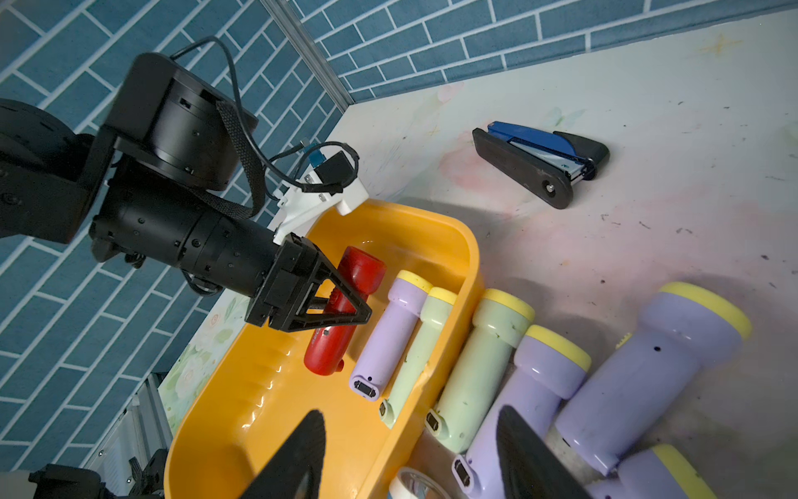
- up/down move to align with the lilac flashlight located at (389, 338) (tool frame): 9.9 cm down
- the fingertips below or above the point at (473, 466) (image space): above
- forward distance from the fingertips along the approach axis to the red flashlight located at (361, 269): 17.6 cm
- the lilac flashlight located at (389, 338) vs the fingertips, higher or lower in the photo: higher
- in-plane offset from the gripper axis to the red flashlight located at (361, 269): 4.1 cm left, 4.2 cm down
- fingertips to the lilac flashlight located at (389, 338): 18.0 cm
